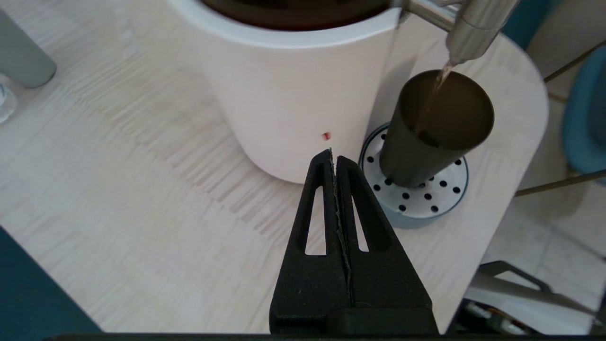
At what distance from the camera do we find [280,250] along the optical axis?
365 mm

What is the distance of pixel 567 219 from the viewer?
108.6cm

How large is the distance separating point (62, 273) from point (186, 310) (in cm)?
16.4

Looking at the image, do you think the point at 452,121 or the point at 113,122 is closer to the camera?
the point at 452,121

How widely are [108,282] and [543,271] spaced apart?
48.95 inches

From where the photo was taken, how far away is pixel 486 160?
15.54 inches

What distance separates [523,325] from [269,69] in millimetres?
926

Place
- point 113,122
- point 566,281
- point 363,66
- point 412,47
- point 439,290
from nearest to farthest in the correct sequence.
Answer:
point 363,66, point 412,47, point 439,290, point 113,122, point 566,281

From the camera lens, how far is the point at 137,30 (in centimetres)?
52.0

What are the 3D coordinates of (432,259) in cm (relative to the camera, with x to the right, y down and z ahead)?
(14.6, 9.5, 35.1)

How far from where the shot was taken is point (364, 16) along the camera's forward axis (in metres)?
0.181

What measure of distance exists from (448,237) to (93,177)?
46.2 cm

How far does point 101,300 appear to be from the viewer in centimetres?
35.3

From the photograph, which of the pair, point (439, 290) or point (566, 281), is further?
point (566, 281)

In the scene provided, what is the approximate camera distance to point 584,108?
0.820m

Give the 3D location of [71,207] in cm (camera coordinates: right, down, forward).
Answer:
(-30.3, 4.2, 40.0)

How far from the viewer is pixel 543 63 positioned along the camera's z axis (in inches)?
45.61
